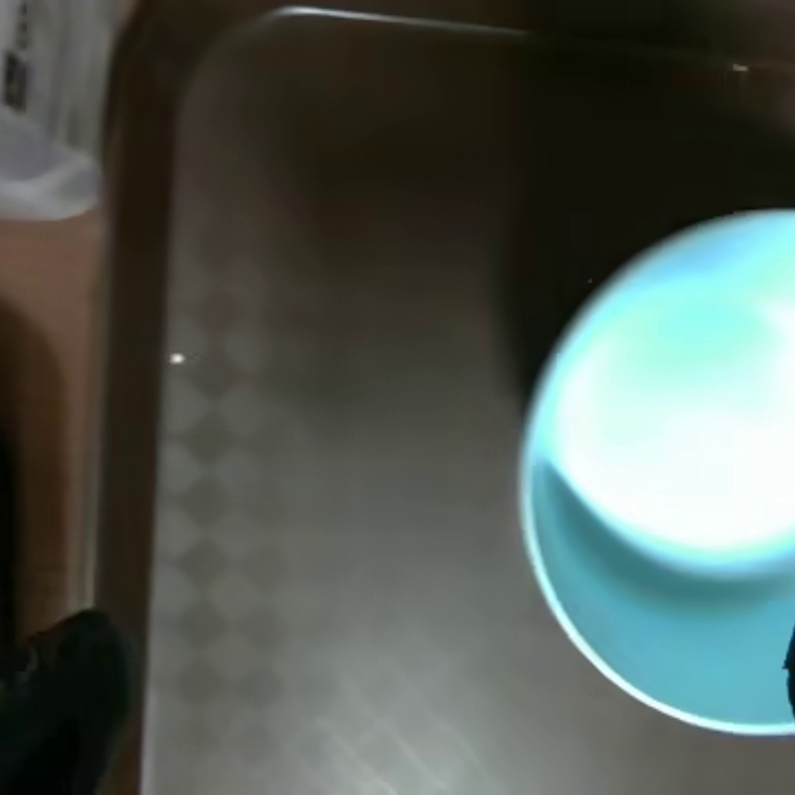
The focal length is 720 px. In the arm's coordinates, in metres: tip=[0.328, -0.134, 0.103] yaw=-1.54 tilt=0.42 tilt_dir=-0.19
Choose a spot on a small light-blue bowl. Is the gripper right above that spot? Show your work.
Small light-blue bowl: at (782, 453)
Where the gripper would land: (415, 498)
Gap right in the picture ≈ 0.106 m
Gap up in the picture ≈ 0.013 m
Picture right, in the arm's axes = (cos(yaw), sin(yaw)) = (cos(-1.54), sin(-1.54)) = (0.031, -1.000)
Picture up, in the arm's axes = (-sin(yaw), cos(yaw)) = (1.000, 0.031)
Move = gap right × picture right + gap up × picture up = 0.106 × (0.031, -1.000) + 0.013 × (1.000, 0.031) = (0.016, -0.106) m
Goal = tip + move = (0.328, -0.134) + (0.016, -0.106) = (0.344, -0.240) m
Length of the move = √(0.016² + (-0.106)²) = 0.107 m
Lined up (within 0.02 m)? 0.107 ≥ 0.02, so no
